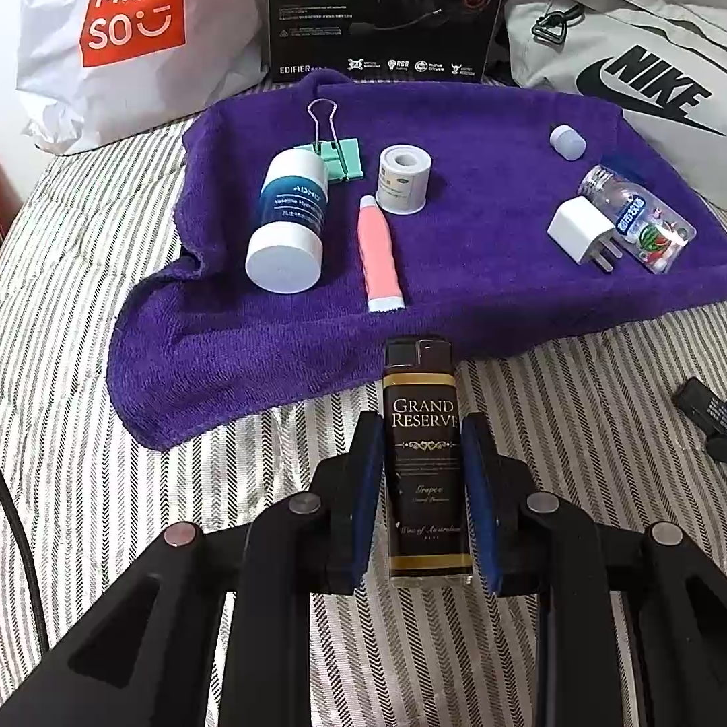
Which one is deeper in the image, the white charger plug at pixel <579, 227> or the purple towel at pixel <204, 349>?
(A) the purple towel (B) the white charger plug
B
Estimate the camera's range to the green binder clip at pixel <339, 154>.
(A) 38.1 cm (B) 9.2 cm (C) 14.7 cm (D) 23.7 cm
D
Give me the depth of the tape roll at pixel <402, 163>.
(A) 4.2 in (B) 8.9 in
B
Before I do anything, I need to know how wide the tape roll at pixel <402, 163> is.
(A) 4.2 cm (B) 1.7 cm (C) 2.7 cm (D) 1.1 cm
C
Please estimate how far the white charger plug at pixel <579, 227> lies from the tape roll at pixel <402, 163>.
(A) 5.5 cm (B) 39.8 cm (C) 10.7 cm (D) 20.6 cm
C
